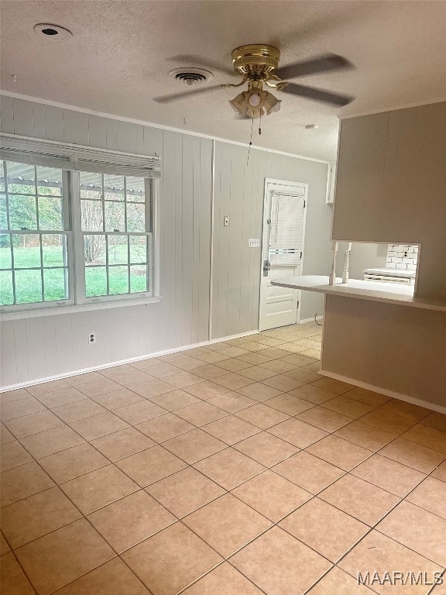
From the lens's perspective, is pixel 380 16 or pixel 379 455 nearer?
pixel 380 16

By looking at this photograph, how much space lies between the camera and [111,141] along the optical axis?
3.96 meters

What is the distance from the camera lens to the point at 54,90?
3234 millimetres

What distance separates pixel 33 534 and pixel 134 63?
272 cm

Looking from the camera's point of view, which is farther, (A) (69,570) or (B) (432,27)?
(B) (432,27)

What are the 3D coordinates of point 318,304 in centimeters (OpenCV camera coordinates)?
(157, 12, 679)

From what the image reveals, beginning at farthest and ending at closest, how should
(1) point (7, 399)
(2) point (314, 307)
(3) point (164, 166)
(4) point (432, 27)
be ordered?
(2) point (314, 307) → (3) point (164, 166) → (1) point (7, 399) → (4) point (432, 27)

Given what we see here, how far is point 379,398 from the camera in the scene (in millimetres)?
3678

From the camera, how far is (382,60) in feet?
8.15

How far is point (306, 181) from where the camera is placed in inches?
237

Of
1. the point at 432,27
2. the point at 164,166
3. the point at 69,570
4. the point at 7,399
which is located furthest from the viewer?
the point at 164,166

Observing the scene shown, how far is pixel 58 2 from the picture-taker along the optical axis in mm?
1951

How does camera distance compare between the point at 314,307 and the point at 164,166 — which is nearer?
the point at 164,166

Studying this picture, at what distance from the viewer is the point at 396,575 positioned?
5.82ft

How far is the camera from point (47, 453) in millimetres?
2656

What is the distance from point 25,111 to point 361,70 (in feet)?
8.67

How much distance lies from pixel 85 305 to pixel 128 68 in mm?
2116

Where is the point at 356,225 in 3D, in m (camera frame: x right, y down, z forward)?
(1.23, -0.66, 3.82)

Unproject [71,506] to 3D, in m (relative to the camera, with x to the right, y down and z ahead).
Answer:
(-0.79, 1.09, 2.17)

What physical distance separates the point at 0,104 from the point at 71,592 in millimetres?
3371

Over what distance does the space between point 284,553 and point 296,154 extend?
500 cm

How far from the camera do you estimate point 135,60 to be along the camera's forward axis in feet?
8.51

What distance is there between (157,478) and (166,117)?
3.15 metres
